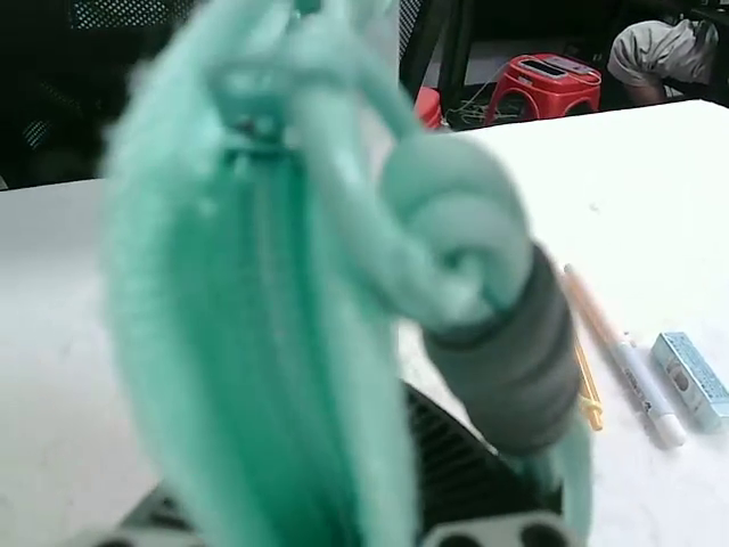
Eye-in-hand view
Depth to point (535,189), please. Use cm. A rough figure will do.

Roughly 45 cm.

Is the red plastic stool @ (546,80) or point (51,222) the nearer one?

Point (51,222).

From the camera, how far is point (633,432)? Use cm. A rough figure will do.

Roughly 27 cm.

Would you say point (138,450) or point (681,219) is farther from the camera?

Point (681,219).

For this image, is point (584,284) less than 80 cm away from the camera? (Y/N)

Y.

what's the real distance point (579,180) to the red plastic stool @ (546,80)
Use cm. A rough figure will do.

Roughly 118 cm.

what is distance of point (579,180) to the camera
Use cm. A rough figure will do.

Roughly 46 cm.

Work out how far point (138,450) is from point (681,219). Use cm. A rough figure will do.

Roughly 42 cm.

